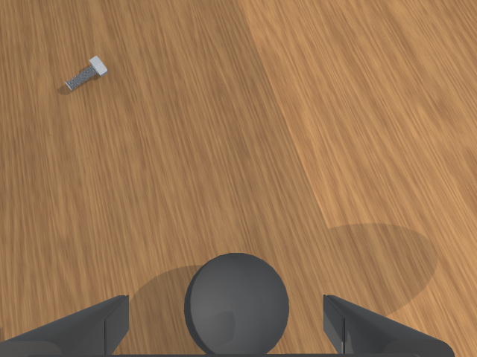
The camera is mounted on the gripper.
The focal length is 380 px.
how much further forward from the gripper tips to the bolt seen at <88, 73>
approx. 16.7 centimeters
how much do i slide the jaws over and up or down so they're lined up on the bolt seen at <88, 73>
left 12.4 centimeters, up 15.4 centimeters
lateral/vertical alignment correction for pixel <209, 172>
left 1.6 centimeters, up 6.6 centimeters
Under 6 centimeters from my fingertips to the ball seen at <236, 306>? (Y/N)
Y
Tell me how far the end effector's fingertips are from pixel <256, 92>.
approx. 21.3 centimeters
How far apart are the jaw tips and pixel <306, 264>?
approx. 12.7 centimeters
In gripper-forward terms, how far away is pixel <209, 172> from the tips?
approx. 14.2 centimeters
